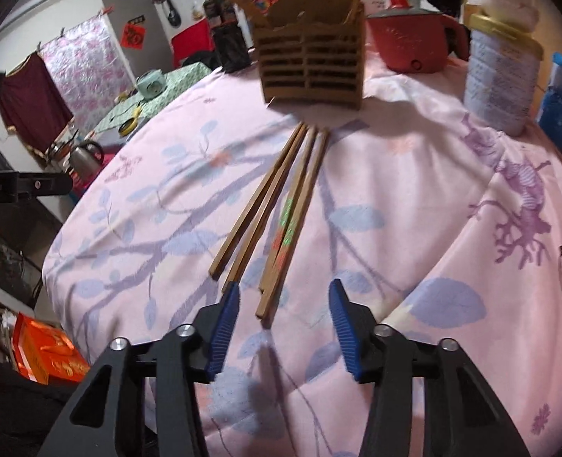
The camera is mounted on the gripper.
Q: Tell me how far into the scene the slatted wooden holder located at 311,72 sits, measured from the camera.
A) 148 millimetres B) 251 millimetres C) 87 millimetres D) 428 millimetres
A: B) 251 millimetres
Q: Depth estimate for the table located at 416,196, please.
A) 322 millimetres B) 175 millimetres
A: B) 175 millimetres
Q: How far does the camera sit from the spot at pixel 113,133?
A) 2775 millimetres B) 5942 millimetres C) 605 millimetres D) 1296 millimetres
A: D) 1296 millimetres
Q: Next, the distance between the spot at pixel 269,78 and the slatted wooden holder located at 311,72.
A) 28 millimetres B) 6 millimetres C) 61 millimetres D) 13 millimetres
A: C) 61 millimetres
